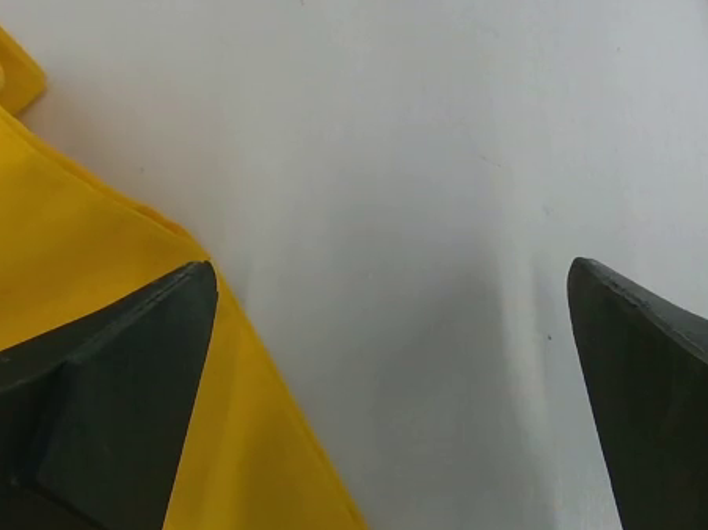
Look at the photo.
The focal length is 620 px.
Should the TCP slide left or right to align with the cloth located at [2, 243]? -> Left.
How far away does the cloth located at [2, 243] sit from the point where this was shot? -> Around 6.5 in.
